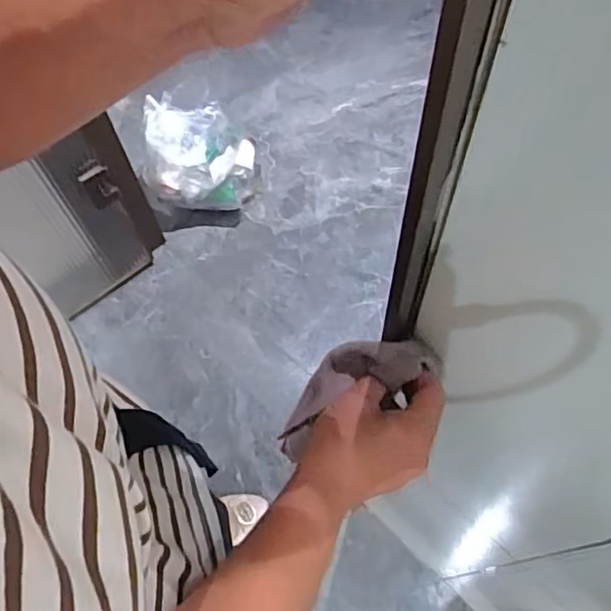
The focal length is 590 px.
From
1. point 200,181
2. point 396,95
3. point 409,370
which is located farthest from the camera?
point 396,95

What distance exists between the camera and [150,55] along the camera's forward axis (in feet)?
0.68

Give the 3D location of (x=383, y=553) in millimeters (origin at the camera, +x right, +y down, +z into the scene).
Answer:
(149, 474, 1130)

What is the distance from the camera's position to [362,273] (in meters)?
1.37

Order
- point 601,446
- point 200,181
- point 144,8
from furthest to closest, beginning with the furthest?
point 200,181, point 601,446, point 144,8

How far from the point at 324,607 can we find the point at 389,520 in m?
0.20

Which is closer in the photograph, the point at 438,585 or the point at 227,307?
the point at 438,585

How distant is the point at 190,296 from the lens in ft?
4.51

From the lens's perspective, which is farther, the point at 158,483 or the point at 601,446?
the point at 601,446

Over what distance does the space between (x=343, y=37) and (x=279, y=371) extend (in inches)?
40.84

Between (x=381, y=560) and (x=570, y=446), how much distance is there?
539 mm

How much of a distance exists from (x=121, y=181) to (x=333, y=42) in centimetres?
84.5

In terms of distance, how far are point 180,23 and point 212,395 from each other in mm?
1106

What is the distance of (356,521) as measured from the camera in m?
1.18

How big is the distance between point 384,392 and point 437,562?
821mm

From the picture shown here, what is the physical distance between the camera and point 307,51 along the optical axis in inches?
67.51

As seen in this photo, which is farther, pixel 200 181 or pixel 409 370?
pixel 200 181

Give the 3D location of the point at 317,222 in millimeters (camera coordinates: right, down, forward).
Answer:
(30, -205, 1463)

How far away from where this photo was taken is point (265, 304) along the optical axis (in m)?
1.36

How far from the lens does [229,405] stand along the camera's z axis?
1.24 metres

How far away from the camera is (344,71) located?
164.9 centimetres

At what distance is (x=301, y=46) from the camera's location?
1733 mm

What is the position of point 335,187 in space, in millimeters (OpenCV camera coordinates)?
(75, -299, 1494)
